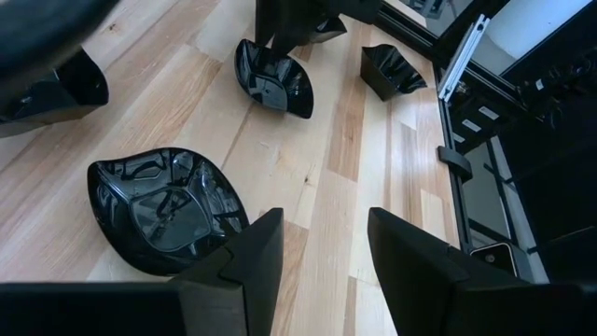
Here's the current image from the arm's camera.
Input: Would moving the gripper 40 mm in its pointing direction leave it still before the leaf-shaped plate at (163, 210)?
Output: yes
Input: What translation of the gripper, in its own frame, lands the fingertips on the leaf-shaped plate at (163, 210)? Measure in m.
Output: left 0.098 / down 0.034 / forward 0.076
